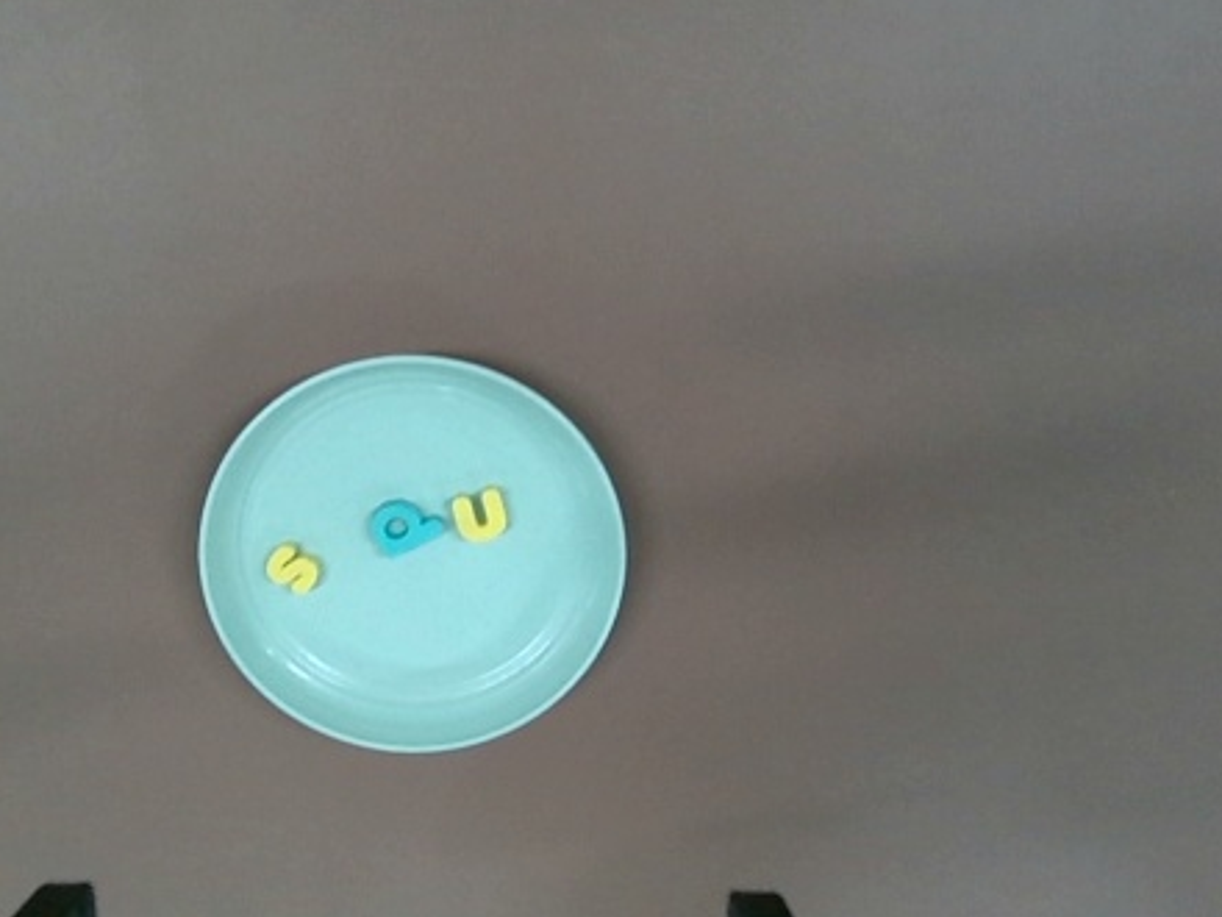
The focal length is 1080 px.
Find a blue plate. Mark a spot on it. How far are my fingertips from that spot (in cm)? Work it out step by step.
Where the fingertips would meet: pixel (422, 915), depth ≈ 16.4 cm
Blue plate: pixel (415, 546), depth ≈ 51.2 cm
Forward = object depth - fingertip depth = 51.2 - 16.4 = 34.8 cm
Right of the fingertips ≈ -2.6 cm
Down from the fingertips ≈ -4.9 cm
Distance = √(forward² + right² + down²) = √(34.8² + (-2.6)² + (-4.9)²) = 35.2 cm
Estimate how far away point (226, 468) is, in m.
0.478
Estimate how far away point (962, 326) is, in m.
0.493
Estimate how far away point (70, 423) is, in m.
0.498
